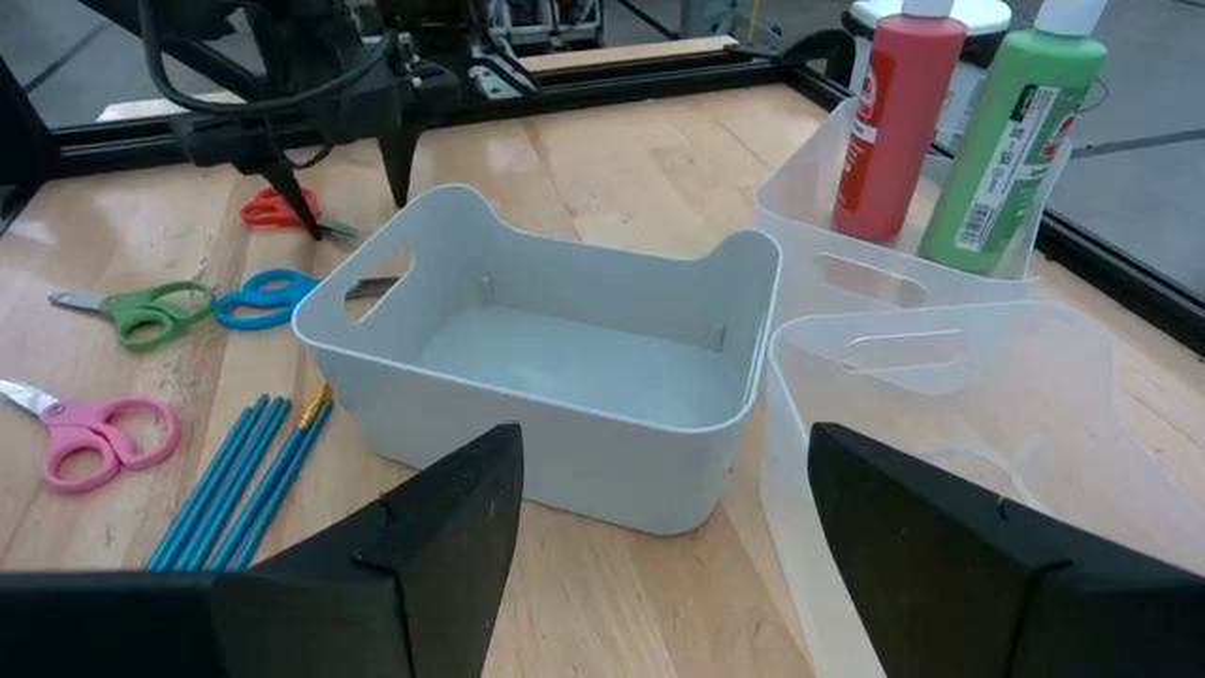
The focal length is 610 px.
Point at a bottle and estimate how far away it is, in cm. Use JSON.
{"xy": [1044, 68], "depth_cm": 31.4}
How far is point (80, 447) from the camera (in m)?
0.300
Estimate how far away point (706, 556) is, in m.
0.257
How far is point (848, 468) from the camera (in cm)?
9.2
